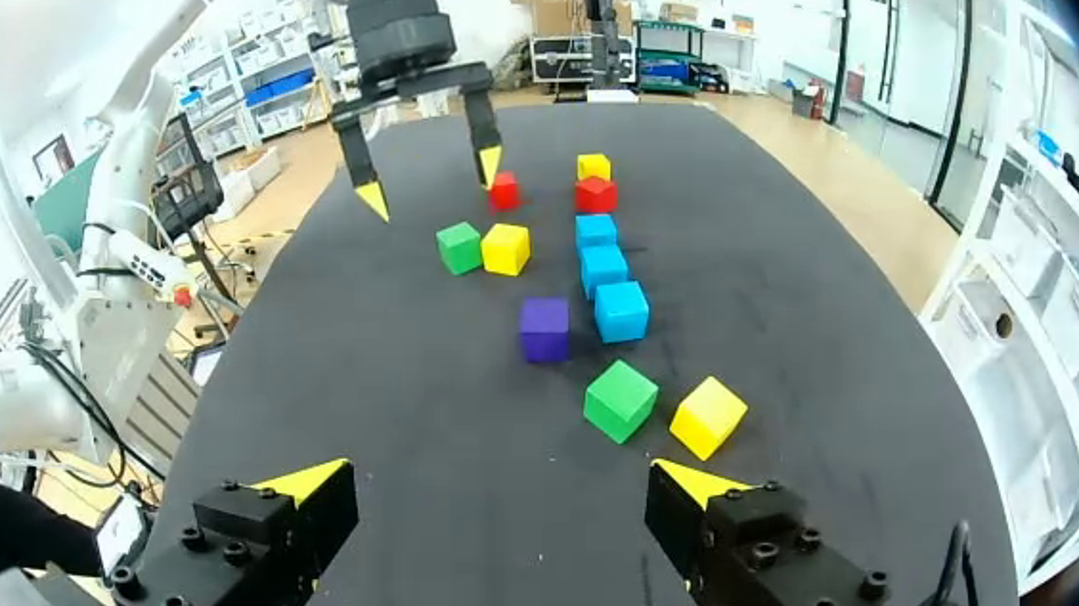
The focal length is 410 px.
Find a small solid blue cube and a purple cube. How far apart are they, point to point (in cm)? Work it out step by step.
Small solid blue cube: pixel (620, 310), depth ≈ 25.9 cm
Purple cube: pixel (544, 314), depth ≈ 26.1 cm
Offset in the image plane ≈ 5.0 cm
Depth offset = 26.1 − 25.9 = 0.2 cm
Total distance = √(offset in the image plane² + depth offset²) = √(5.0² + 0.2²) = 5.0 cm
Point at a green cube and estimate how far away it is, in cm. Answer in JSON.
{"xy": [620, 400], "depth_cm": 21.1}
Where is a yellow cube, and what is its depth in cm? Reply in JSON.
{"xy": [708, 413], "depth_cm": 19.6}
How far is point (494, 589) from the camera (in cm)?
17.1
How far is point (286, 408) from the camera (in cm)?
26.1
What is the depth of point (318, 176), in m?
2.50
